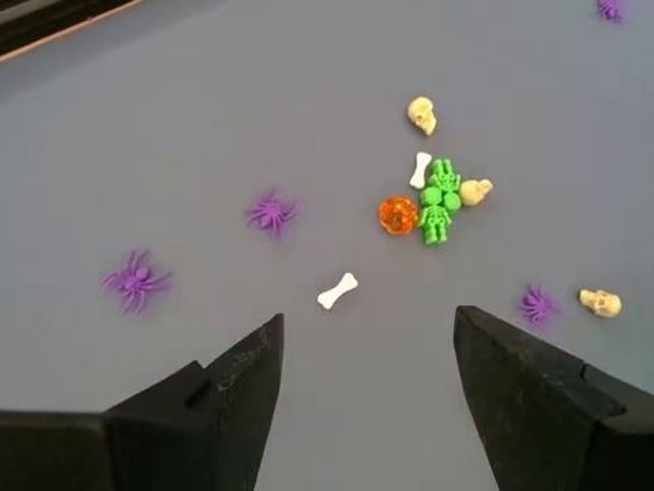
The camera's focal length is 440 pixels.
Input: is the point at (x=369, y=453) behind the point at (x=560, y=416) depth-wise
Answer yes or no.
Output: yes
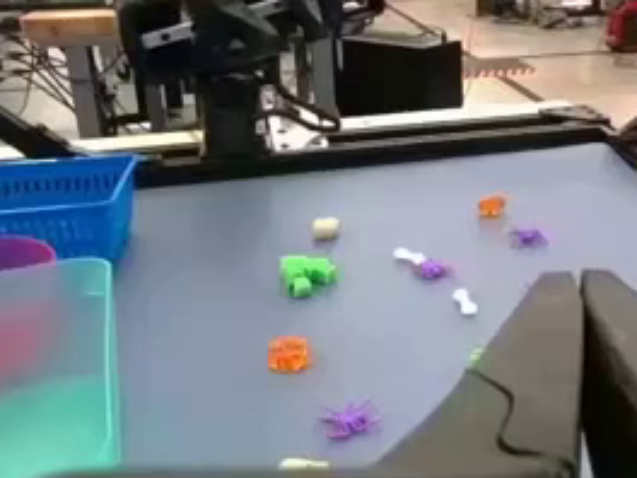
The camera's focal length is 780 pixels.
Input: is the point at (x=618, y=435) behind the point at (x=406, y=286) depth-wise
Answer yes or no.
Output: no
